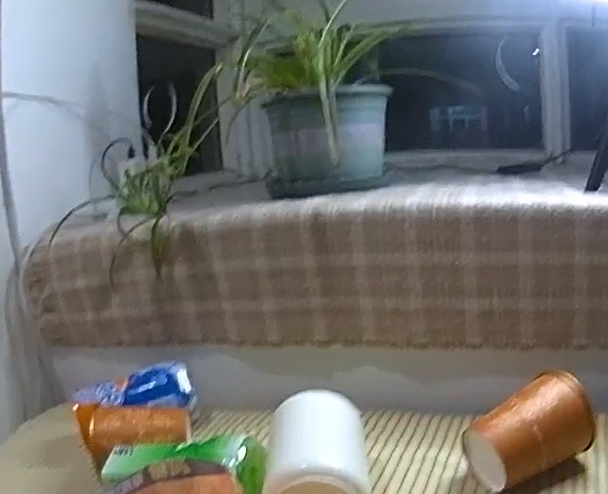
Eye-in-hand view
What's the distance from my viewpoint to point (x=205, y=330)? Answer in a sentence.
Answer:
The z-distance from the camera to point (x=205, y=330) is 54.7 centimeters.
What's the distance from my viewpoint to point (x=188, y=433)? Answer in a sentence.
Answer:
The z-distance from the camera to point (x=188, y=433) is 41.5 centimeters.
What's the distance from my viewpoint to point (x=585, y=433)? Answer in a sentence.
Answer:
The z-distance from the camera to point (x=585, y=433) is 32.5 centimeters.
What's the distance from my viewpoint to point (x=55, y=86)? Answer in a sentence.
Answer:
The z-distance from the camera to point (x=55, y=86) is 68.8 centimeters.
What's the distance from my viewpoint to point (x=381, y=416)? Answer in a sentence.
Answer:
The z-distance from the camera to point (x=381, y=416) is 46.9 centimeters.
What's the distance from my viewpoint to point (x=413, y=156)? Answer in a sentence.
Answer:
The z-distance from the camera to point (x=413, y=156) is 119.1 centimeters.
